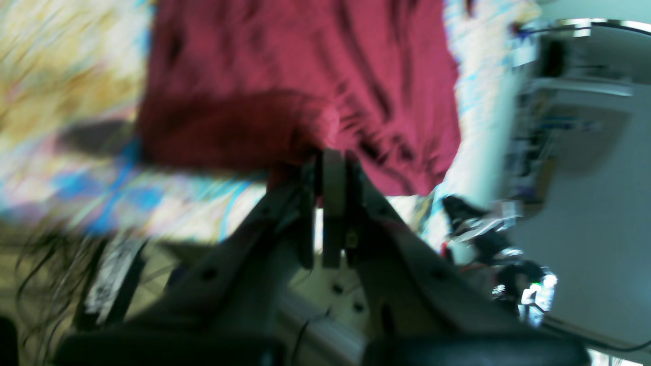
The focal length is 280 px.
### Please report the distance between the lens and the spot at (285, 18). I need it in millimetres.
236 millimetres.

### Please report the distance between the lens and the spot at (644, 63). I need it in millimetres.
1085 millimetres.

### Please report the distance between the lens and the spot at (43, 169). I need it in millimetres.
146 millimetres.

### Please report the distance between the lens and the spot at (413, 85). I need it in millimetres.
419 millimetres.

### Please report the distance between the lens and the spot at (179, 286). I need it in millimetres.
60 millimetres.

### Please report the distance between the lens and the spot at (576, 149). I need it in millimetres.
1781 millimetres.

